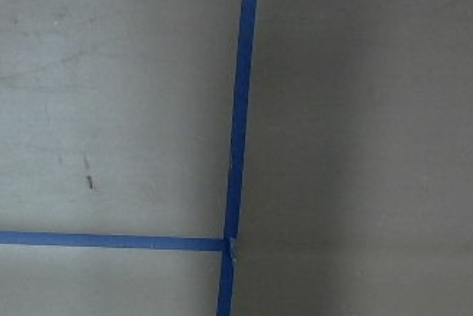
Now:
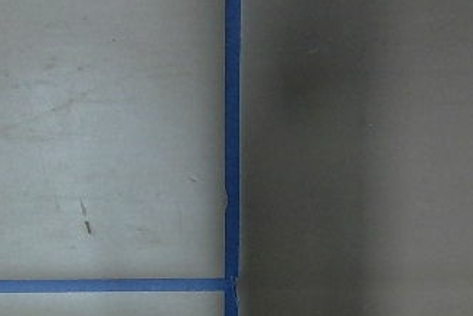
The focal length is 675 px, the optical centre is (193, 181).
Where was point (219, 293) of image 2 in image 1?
[217, 253]
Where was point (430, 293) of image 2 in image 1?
[420, 262]
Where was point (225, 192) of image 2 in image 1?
[230, 154]
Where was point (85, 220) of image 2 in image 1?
[88, 174]
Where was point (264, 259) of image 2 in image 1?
[263, 221]
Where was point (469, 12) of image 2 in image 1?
out of view
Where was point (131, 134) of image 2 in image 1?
[140, 91]
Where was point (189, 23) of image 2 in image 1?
out of view
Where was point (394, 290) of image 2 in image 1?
[386, 258]
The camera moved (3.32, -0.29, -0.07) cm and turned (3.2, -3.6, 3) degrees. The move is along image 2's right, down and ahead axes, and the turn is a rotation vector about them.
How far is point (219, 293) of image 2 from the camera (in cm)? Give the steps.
Match in image 1: (217, 253)
Lens distortion: small
Corrected for the turn = (217, 253) rotated by (-3.2, 3.6, -3) degrees = (265, 289)
Shift in x = 265 - 219 = 46 px
Pixels from centre = 265 - 193 = 72 px
Depth = (focal length * move right - pixels from centre * move ahead) / shift = (675 * 3.32 - 72 * (-0.07)) / 46 = (2241 - (-5.04)) / 46 = 2246.04 / 46 = 48.8 cm
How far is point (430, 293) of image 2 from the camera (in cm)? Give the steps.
Match in image 1: (420, 262)
Lens distortion: small
Corrected for the turn = (420, 262) rotated by (-3.2, 3.6, -3) degrees = (475, 289)
Shift in x = 475 - 430 = 45 px
Pixels from centre = 475 - 193 = 282 px
Depth = (focal length * move right - pixels from centre * move ahead) / shift = (675 * 3.32 - 282 * (-0.07)) / 45 = (2241 - (-19.74)) / 45 = 2260.74 / 45 = 50.2 cm
